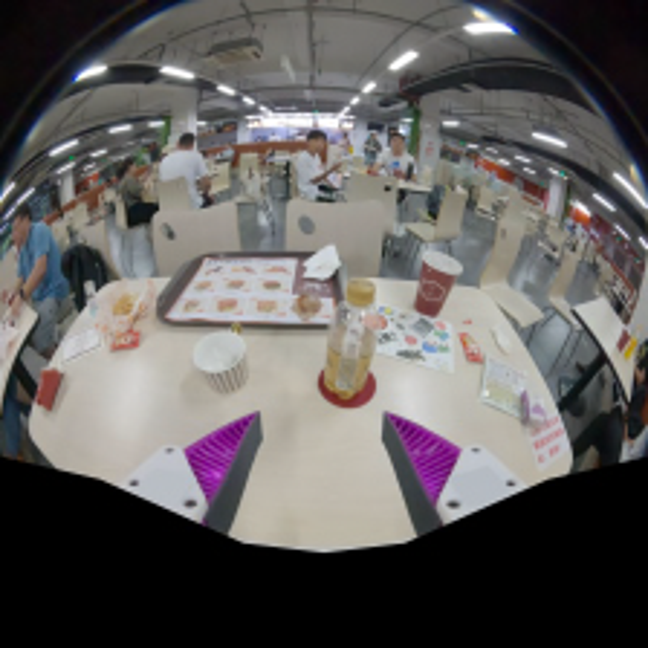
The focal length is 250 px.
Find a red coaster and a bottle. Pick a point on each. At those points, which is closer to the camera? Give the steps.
Red coaster: pixel (360, 400), depth ≈ 36.0 cm
Bottle: pixel (351, 342), depth ≈ 27.2 cm
Compare the depths: 27.2 < 36.0
Closer: bottle
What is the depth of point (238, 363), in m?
0.329
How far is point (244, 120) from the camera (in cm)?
513.2
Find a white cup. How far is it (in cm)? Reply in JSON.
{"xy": [221, 360], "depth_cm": 38.1}
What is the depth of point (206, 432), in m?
0.299
